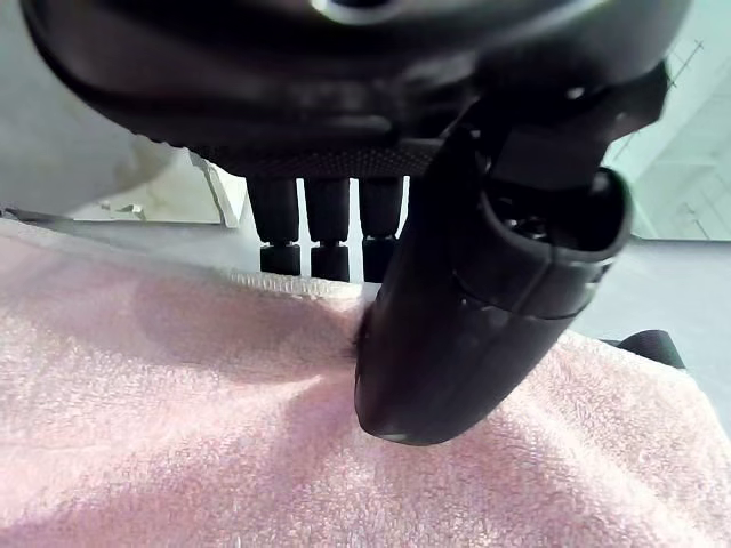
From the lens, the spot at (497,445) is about 3.6 inches away.
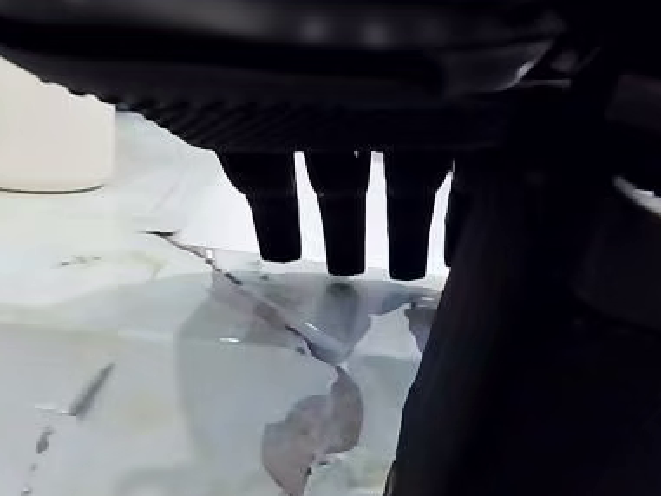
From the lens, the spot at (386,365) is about 6.5 inches away.
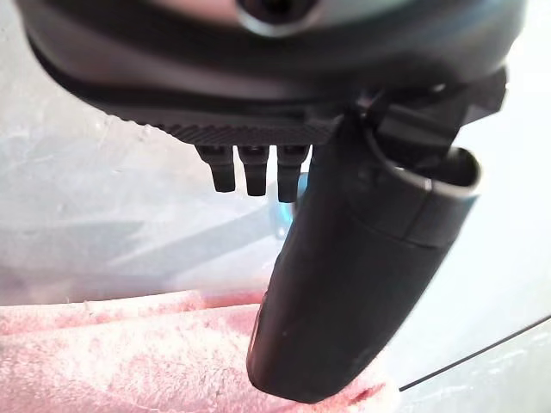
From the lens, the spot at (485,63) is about 1.7 inches away.
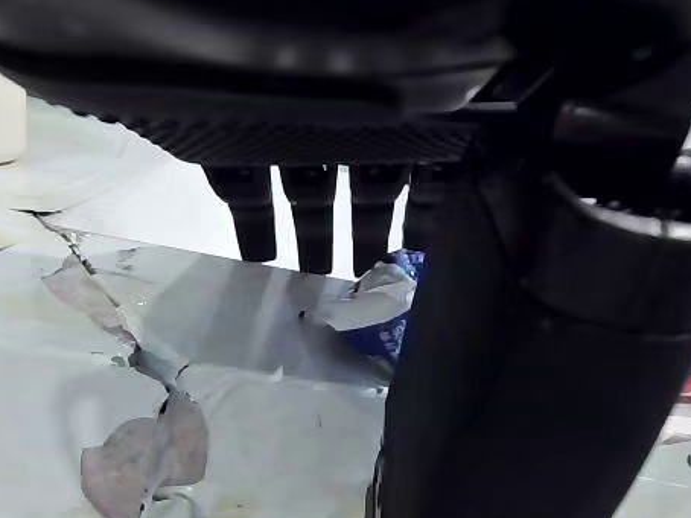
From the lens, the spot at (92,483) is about 5.0 inches away.
